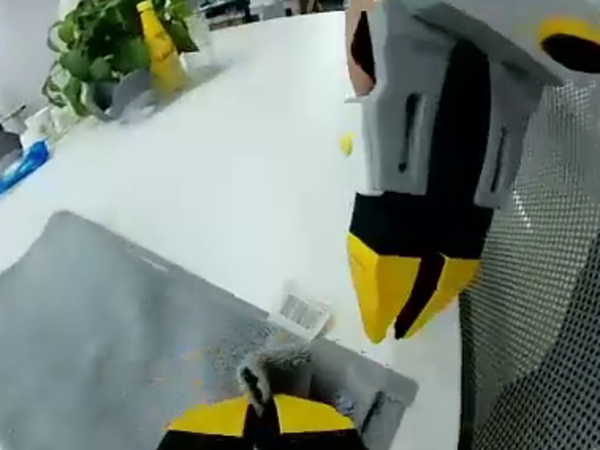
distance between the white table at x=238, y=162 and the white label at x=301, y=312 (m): 0.196
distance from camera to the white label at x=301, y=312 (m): 0.185
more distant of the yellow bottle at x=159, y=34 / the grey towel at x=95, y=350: yellow bottle
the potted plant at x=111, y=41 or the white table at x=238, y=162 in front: white table
